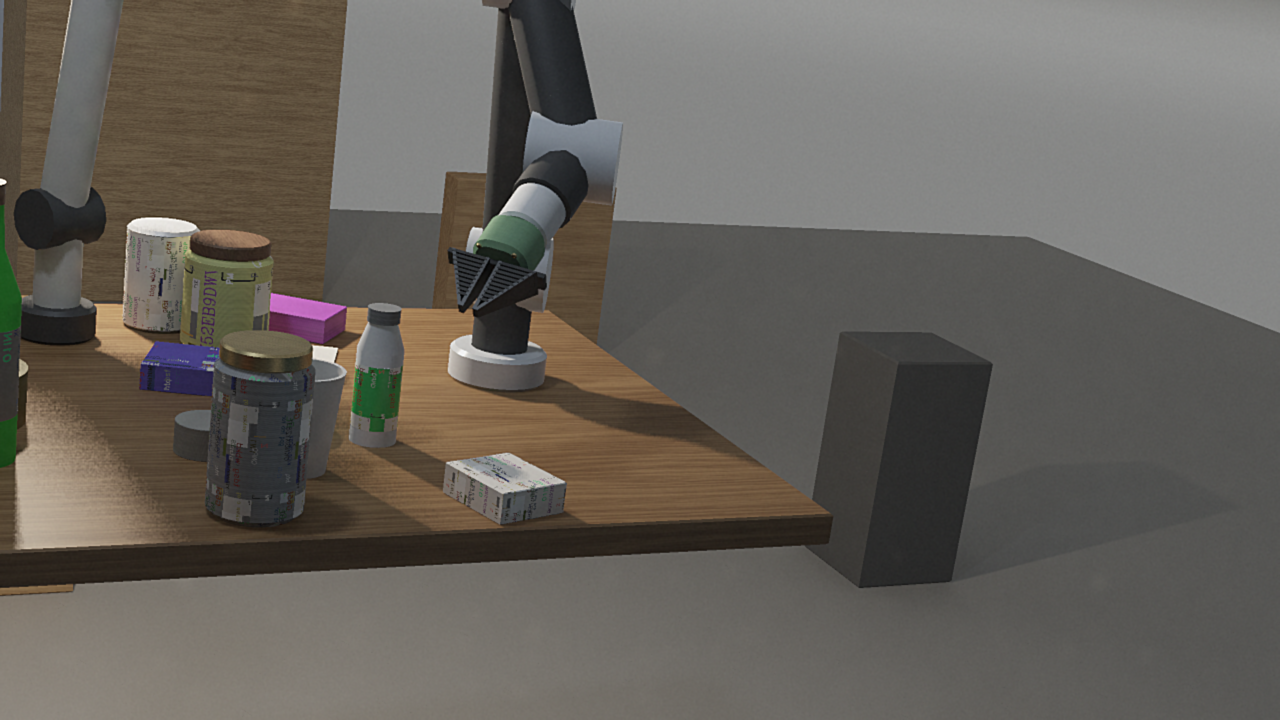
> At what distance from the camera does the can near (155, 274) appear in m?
1.82
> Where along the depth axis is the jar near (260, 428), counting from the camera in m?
1.34
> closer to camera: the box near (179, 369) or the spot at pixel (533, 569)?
box near (179, 369)
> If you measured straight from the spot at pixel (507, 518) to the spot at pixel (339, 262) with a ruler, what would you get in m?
4.19
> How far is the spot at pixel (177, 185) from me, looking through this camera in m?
4.73
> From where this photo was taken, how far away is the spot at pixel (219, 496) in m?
1.36
